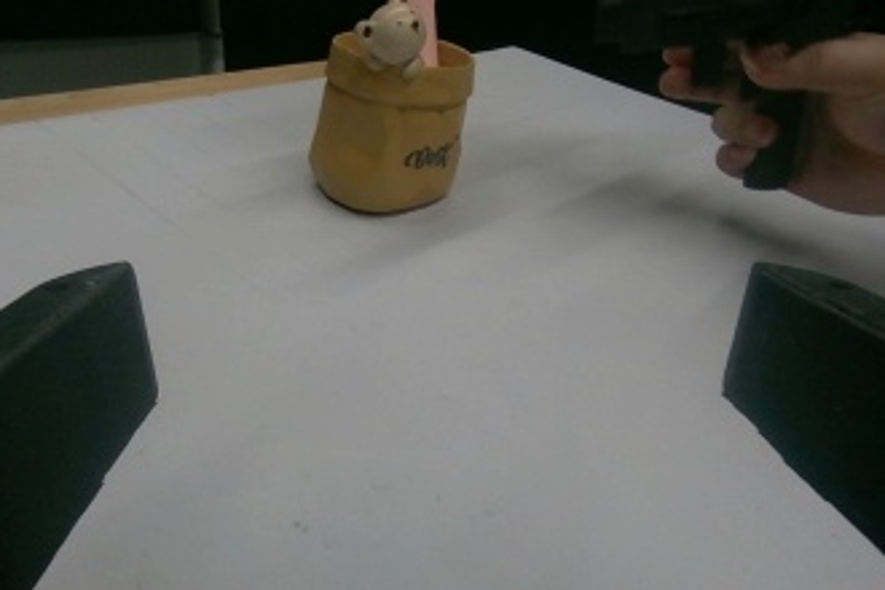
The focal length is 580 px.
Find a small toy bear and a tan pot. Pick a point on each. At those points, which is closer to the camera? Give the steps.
Small toy bear: at (392, 33), depth ~ 25.6 cm
Tan pot: at (384, 154), depth ~ 29.3 cm
Depths: 25.6 < 29.3
Answer: small toy bear
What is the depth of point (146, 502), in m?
0.16
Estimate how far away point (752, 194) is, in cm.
43.0
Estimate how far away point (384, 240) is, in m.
0.30
